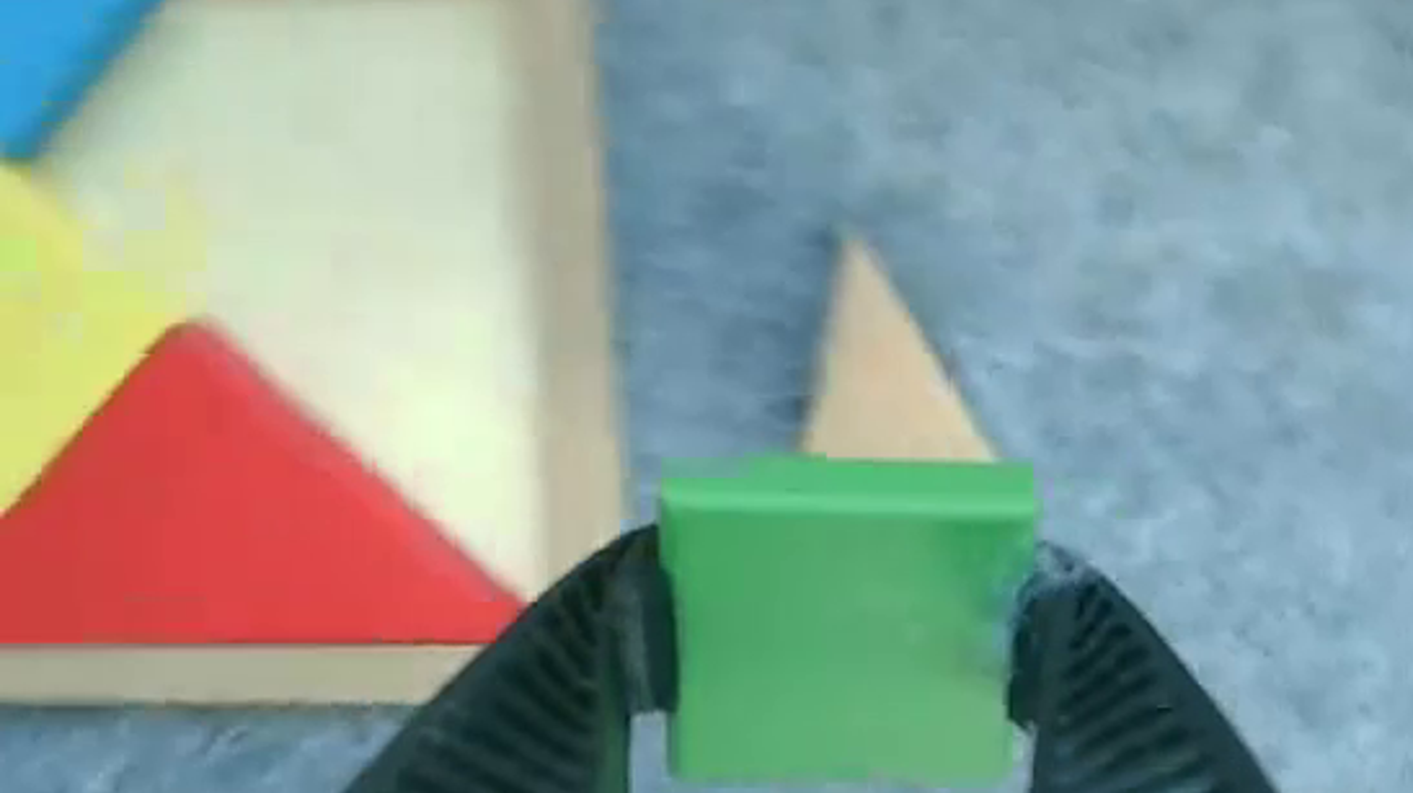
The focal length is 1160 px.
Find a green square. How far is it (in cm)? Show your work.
Location: (840, 641)
Edges: (674, 617), (1012, 621)
Size in the image = sqrt((1012 - 674)^2 + (621 - 617)^2) = 338 px
Real size ≈ 3.4 cm
Distance = focal length * real size / size in the image = 1160 * 3.4 / 338 = 11.7 cm
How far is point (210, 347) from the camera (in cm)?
17.0
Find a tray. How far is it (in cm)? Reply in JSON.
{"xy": [572, 202], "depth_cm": 17.0}
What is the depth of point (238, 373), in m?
0.172
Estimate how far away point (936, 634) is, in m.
0.117
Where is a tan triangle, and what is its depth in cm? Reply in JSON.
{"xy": [882, 396], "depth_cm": 17.1}
